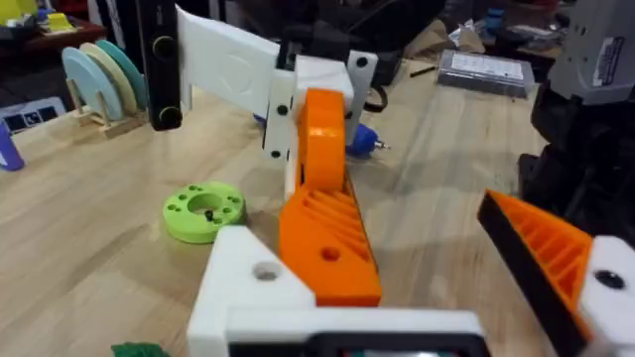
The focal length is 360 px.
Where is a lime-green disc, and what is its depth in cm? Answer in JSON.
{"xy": [203, 207], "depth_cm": 42.5}
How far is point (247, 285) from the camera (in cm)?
12.5
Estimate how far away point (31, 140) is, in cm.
52.9
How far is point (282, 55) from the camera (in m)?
0.249
